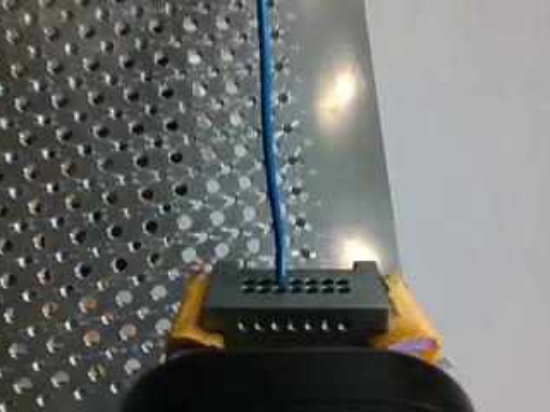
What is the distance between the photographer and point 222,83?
320 mm

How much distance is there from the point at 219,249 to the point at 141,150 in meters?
0.07

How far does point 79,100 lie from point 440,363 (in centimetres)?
28.4

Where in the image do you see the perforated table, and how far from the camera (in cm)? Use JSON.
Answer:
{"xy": [50, 170], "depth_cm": 30.2}

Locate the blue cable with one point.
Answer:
[267, 145]

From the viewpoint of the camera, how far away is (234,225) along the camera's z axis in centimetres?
31.6

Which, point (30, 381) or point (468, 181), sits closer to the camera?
point (30, 381)

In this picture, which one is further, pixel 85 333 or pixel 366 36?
pixel 366 36

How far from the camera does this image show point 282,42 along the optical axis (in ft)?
1.08

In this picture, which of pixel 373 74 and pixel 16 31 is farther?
pixel 373 74

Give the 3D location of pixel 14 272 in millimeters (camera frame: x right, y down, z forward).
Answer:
(-147, 37, 296)

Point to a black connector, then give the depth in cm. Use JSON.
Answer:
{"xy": [294, 308], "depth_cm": 10.9}

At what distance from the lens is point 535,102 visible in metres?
0.37

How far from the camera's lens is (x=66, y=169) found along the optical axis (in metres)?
0.31

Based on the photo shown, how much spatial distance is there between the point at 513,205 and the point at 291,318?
0.988ft

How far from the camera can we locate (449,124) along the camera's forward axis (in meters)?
0.35

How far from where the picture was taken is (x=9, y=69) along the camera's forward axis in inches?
11.93

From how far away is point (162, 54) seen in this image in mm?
317

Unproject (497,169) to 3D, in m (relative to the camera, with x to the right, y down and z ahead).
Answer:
(0.156, -0.026, 0.360)

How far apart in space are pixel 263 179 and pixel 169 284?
0.09 metres
